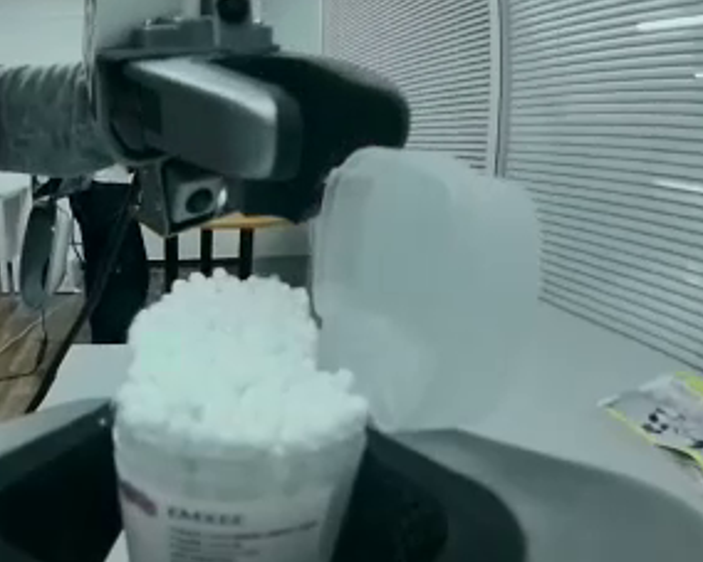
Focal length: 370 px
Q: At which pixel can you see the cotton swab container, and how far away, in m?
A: x=224, y=521, 0.06 m
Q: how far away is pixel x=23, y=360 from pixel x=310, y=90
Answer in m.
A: 2.06 m
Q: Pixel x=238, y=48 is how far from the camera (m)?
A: 0.16 m
